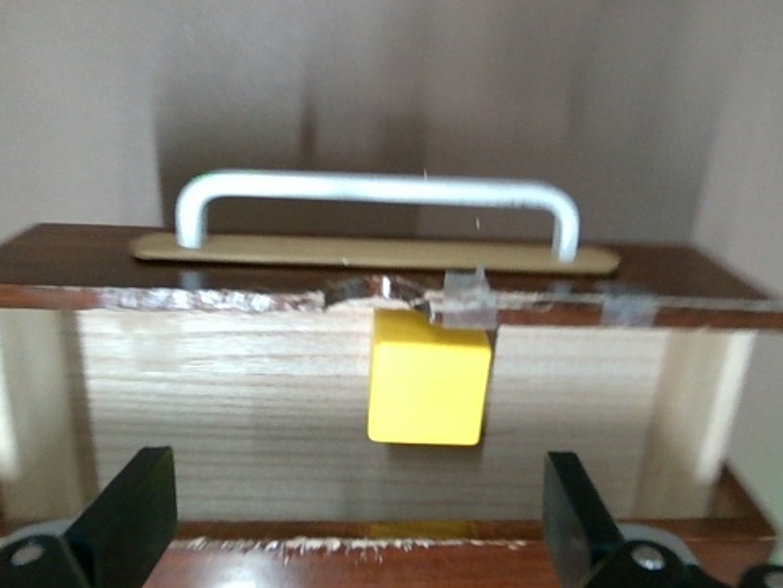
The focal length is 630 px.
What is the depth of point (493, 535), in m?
0.268
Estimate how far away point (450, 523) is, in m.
0.275
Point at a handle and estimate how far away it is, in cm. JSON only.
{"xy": [361, 187], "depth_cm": 25.8}
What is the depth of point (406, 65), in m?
0.391
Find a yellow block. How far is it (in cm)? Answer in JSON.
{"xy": [429, 369], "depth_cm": 28.4}
